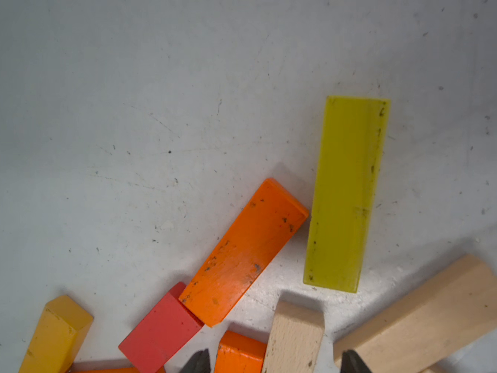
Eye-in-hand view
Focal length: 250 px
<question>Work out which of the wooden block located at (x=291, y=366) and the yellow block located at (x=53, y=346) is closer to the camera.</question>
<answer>the wooden block</answer>
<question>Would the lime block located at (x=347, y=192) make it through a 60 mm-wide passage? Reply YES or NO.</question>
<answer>YES</answer>
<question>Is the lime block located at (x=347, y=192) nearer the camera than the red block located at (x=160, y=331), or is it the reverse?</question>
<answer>the lime block</answer>
